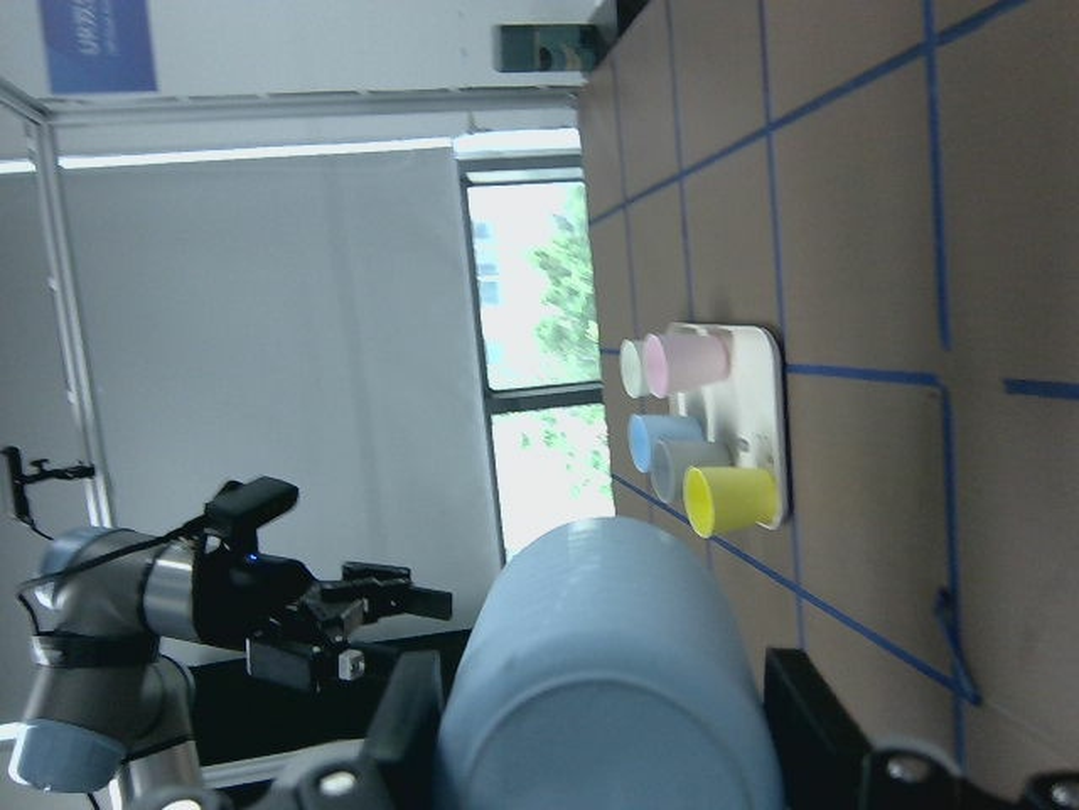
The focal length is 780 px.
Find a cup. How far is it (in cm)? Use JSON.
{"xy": [729, 498], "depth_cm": 82.3}
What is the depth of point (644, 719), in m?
0.131
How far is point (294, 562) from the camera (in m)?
0.589
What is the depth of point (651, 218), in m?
1.203
